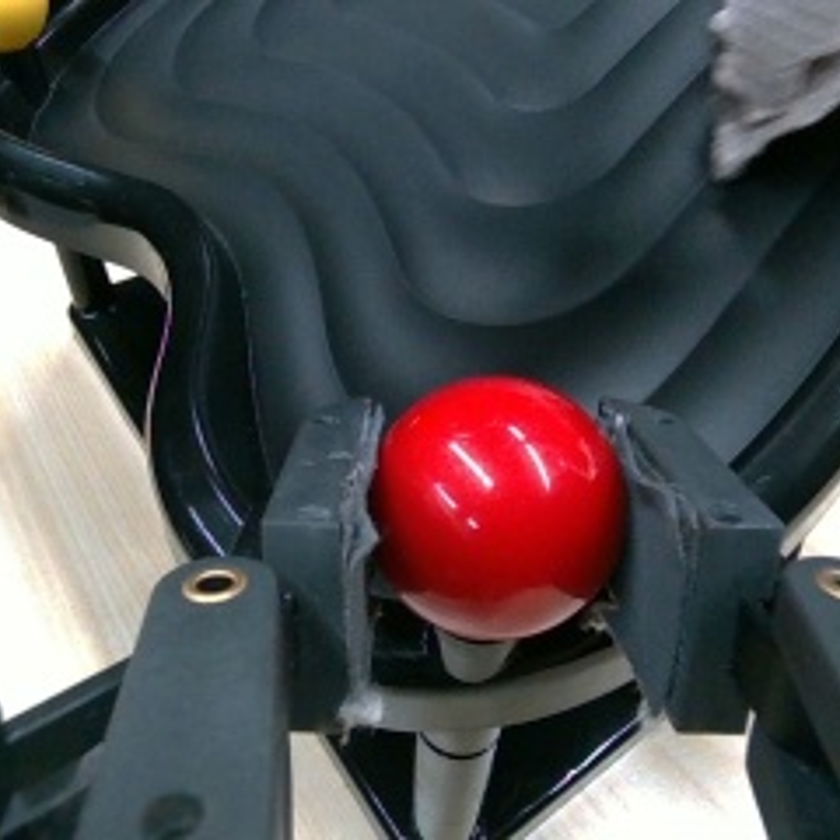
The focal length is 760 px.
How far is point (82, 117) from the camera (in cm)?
23.3
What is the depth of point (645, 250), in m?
0.15
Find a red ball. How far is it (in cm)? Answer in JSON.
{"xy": [498, 488], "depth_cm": 7.9}
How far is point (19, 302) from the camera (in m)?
0.34
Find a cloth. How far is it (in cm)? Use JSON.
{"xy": [810, 50], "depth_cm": 13.0}
